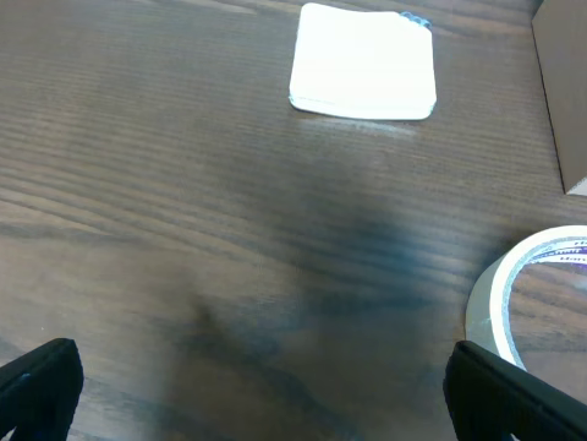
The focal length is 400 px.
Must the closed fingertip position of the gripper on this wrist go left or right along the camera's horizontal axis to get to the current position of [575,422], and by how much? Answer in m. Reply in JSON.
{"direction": "right", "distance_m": 0.051}

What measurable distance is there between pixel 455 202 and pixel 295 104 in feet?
0.328

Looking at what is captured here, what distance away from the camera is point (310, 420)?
158mm

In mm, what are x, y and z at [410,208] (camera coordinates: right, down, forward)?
(58, -6, 204)

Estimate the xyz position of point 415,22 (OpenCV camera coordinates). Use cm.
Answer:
(7.1, -11.7, 24.1)

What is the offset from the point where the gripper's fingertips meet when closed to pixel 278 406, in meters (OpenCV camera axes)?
(0.003, 0.041, 0.066)

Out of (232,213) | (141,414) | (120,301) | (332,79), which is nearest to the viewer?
(141,414)

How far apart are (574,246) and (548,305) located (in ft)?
0.091

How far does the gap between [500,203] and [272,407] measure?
14.7 cm

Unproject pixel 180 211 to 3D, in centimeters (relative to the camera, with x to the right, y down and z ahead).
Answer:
(-5.8, -0.5, 20.0)

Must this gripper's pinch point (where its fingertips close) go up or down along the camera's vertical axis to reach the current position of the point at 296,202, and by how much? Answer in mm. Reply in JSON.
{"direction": "up", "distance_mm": 43}

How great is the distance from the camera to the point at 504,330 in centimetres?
15.2

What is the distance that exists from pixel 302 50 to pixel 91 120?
0.131 metres

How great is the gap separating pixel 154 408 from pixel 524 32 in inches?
11.94

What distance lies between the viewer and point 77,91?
237mm

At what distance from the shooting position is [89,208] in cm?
19.9

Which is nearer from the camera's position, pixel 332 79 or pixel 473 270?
pixel 473 270

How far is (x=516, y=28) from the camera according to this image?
0.267 meters

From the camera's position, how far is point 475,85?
0.798 feet

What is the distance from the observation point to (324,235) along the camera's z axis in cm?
19.6

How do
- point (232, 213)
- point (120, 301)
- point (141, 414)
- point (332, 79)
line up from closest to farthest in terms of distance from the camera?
point (141, 414) → point (120, 301) → point (232, 213) → point (332, 79)

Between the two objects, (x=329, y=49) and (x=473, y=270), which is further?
(x=329, y=49)

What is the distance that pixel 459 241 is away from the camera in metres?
0.196

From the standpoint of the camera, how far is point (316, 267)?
18.8 cm

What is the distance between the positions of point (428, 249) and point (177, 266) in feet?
0.393

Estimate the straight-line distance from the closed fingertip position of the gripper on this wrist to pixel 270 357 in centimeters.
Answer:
7.8

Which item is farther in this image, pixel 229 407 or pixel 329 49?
pixel 329 49
